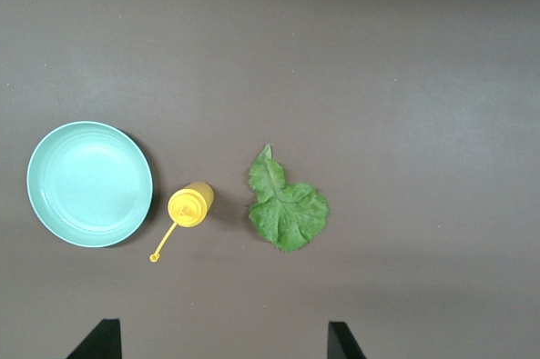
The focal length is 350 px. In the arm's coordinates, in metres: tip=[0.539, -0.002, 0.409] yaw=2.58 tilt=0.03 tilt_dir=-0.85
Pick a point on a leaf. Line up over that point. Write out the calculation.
Leaf: at (288, 215)
Spot straight below the gripper: (248, 210)
Offset right in the image ≈ 0.064 m
Offset up in the image ≈ -0.007 m
Image right, in the arm's axes = (cos(yaw), sin(yaw)) = (cos(2.58), sin(2.58)) = (-0.846, 0.533)
Image up, in the arm's axes = (-sin(yaw), cos(yaw)) = (-0.533, -0.846)
Move = offset right × image right + offset up × image up = 0.064 × (-0.846, 0.533) + (-0.007) × (-0.533, -0.846) = (-0.050, 0.040) m
New position = tip + move = (0.539, -0.002) + (-0.050, 0.040) = (0.489, 0.038) m
Distance to move = √((-0.050)² + 0.040²) = 0.064 m
Lined up already (within 0.02 m)? 0.064 ≥ 0.02, so no
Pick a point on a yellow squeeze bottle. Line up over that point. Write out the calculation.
Yellow squeeze bottle: at (188, 204)
Spot straight below the gripper: (248, 210)
Offset right in the image ≈ -0.066 m
Offset up in the image ≈ 0.028 m
Image right, in the arm's axes = (cos(yaw), sin(yaw)) = (cos(2.58), sin(2.58)) = (-0.846, 0.533)
Image up, in the arm's axes = (-sin(yaw), cos(yaw)) = (-0.533, -0.846)
Move = offset right × image right + offset up × image up = -0.066 × (-0.846, 0.533) + 0.028 × (-0.533, -0.846) = (0.041, -0.059) m
New position = tip + move = (0.539, -0.002) + (0.041, -0.059) = (0.580, -0.061) m
Distance to move = √(0.041² + (-0.059)²) = 0.072 m
Lined up already (within 0.02 m)? 0.072 ≥ 0.02, so no
